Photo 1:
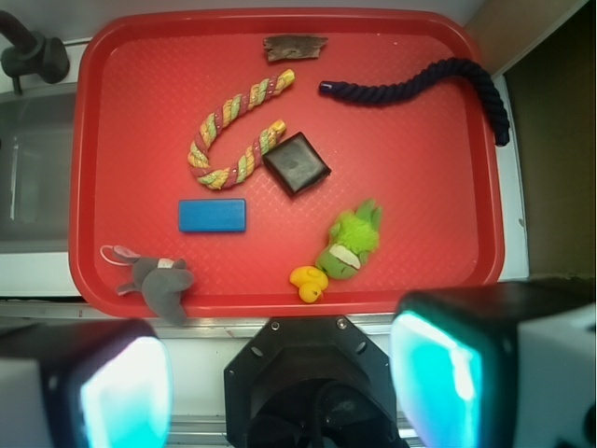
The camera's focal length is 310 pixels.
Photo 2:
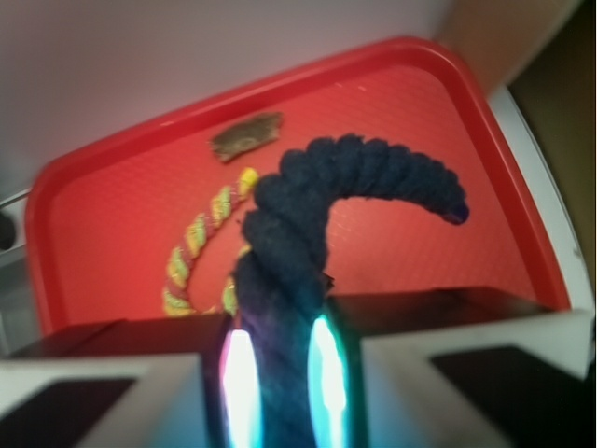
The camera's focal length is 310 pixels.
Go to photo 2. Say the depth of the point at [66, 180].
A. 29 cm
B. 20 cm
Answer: A
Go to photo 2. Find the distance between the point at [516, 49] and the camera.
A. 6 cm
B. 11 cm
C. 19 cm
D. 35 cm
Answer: C
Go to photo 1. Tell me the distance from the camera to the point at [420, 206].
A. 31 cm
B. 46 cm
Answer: A
